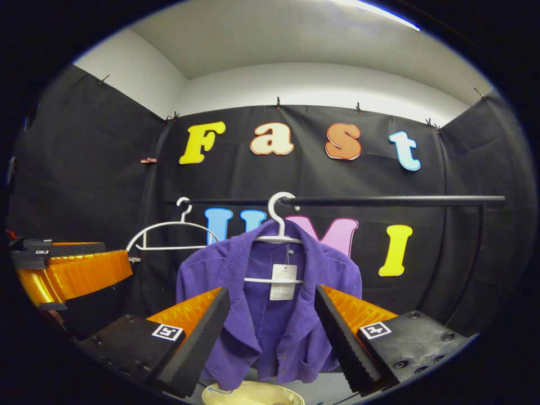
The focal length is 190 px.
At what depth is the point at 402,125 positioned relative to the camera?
0.80 meters

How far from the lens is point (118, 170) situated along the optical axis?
0.72 meters

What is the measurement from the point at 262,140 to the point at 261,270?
78.8cm

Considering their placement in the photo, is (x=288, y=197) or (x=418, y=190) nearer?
(x=288, y=197)

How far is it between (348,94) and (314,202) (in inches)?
54.94

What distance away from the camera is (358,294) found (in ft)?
0.99

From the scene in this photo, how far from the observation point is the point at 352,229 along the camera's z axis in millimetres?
790

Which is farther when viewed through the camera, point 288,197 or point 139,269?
point 139,269

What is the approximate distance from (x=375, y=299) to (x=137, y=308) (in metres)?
1.47

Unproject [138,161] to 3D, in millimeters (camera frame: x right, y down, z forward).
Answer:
(-795, -287, 858)

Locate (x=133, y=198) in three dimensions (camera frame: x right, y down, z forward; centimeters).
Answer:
(-80.6, -3.4, 84.0)

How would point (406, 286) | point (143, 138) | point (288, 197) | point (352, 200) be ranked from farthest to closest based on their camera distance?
point (143, 138), point (406, 286), point (288, 197), point (352, 200)

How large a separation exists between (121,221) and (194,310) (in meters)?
1.02

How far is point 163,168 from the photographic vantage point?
976 mm

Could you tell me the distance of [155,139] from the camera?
0.97 metres

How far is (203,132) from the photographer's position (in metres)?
0.97

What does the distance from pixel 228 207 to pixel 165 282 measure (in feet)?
2.35

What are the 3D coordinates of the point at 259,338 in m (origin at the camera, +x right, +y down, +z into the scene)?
(-0.026, 0.359, 0.305)

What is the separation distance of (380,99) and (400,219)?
3.708ft

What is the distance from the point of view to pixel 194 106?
1.39 metres

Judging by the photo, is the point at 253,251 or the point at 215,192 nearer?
the point at 253,251

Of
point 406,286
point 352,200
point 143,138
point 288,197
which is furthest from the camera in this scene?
point 143,138

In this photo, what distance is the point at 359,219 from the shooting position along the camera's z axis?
0.79 metres
